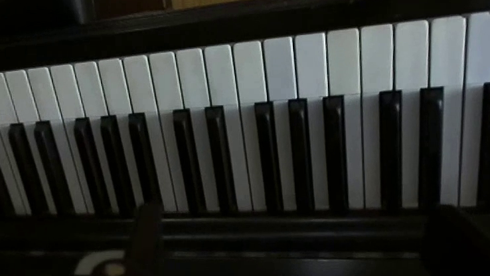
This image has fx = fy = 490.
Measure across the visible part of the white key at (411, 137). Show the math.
Physical size ≈ 14.4 cm
Edges: (411, 21), (411, 207)
Size in pixels = 207 - 21 = 186 px
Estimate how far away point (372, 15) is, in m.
0.360
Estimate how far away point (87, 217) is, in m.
0.470
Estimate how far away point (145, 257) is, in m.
0.126
